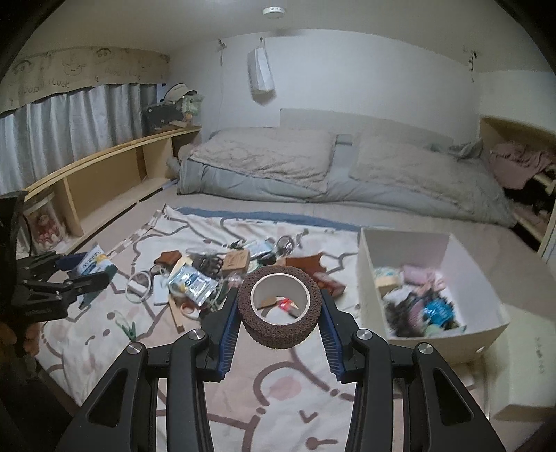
Is the tape roll seen at (290, 283)'s width bigger than 2.5 cm?
Yes.

Checking: how far is the white shoebox seen at (373, 240) from my camera right now in centimetres? Digits only.
48.1

